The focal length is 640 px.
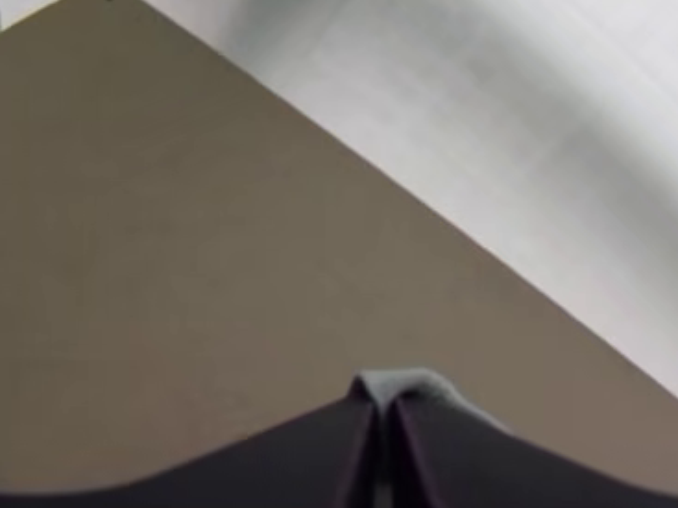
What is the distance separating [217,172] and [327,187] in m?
0.093

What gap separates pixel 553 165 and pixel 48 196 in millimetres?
448

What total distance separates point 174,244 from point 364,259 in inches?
5.77

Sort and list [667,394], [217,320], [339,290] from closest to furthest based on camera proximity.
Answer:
[217,320] < [339,290] < [667,394]

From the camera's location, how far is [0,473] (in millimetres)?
242

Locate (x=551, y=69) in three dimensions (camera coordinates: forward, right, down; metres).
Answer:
(0.524, 0.186, -0.163)

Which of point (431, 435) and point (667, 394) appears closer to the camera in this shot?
point (431, 435)

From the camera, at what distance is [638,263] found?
24.52 inches

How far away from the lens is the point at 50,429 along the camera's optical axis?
268mm

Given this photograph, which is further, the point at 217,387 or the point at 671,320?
the point at 671,320

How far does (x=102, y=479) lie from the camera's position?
268 mm

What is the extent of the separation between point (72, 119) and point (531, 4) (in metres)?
0.372

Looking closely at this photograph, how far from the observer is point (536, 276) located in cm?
66.5

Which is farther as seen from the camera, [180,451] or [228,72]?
[228,72]

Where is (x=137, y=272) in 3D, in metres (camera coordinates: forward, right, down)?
(0.346, -0.113, 0.011)

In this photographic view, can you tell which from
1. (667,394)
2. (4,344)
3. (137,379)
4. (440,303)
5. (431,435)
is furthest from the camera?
(667,394)

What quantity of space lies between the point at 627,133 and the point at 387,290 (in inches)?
11.16

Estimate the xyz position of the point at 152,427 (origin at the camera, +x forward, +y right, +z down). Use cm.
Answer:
(29.8, -9.3, 8.6)

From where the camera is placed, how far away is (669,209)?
22.65 inches

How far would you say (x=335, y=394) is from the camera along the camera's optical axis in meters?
0.374

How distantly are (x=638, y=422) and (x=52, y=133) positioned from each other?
542 mm

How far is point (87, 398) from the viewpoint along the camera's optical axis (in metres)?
0.288

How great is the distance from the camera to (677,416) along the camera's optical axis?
1.915 ft
